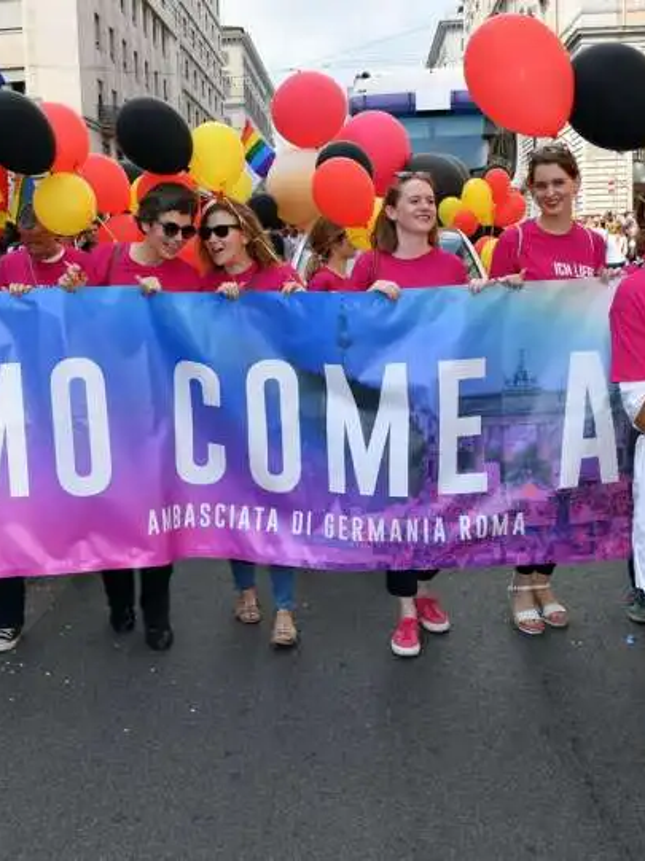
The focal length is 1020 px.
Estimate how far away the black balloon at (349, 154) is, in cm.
627.7
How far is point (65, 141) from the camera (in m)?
5.477
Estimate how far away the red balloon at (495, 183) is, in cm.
945.3
